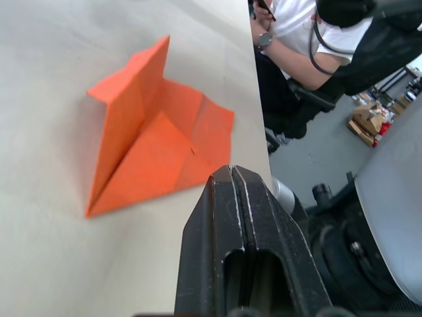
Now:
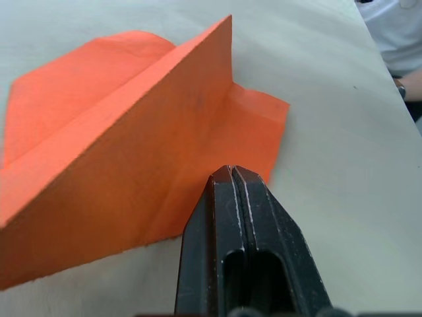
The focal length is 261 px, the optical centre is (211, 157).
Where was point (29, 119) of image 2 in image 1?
out of view
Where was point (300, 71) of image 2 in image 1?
[184, 68]
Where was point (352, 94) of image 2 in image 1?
[221, 88]
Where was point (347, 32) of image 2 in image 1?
[233, 43]
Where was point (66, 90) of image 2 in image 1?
out of view
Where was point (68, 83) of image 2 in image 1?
out of view
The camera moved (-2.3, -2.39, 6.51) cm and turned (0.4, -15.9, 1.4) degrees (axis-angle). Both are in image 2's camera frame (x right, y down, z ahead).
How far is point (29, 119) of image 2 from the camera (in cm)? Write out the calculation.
Same point in image 1: out of view, so can't triangulate
Depth by eye ≈ 9.6 cm
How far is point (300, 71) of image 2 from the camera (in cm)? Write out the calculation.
Same point in image 1: (184, 68)
Lens distortion: small
With the camera's turn undone = (184, 68) rotated by (-0.4, 15.9, -1.4) degrees = (255, 69)
Disparity in x = 255 - 300 = -45 px
Pixels from centre = 255 - 211 = 44 px
Depth = (focal length · move right - pixels from centre · move ahead) / disparity = (261 · (-2.3) - 44 · 6.51) / (-45) = (-600.3 - 286.44) / (-45) = -886.74 / (-45) = 19.7 cm
